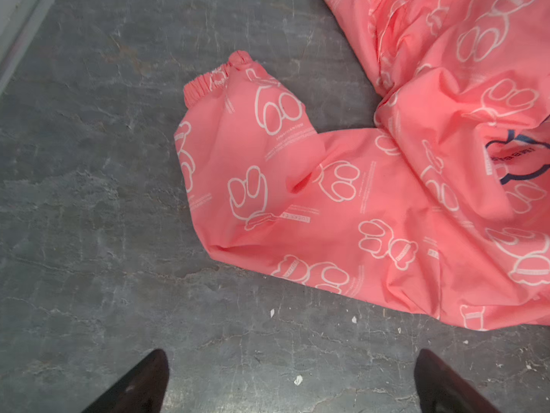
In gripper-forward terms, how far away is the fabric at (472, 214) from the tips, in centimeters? Estimated 14.7cm.
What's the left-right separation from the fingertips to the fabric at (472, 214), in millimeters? I'd say 168mm to the right.
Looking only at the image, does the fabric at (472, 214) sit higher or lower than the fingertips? In the image, the fabric at (472, 214) appears higher than the fingertips.
